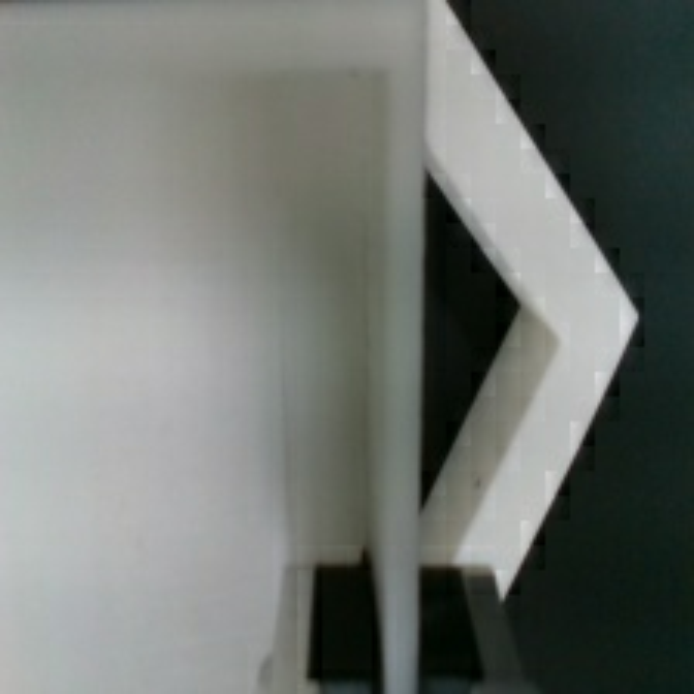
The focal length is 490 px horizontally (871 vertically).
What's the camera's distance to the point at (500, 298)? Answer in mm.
Approximately 186mm.
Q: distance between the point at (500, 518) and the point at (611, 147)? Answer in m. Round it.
Approximately 0.09m.
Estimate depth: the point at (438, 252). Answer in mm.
Approximately 180mm.
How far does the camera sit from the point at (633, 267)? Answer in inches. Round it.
Approximately 7in.
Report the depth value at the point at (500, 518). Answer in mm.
Approximately 169mm.
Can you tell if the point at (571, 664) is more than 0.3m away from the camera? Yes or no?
No.
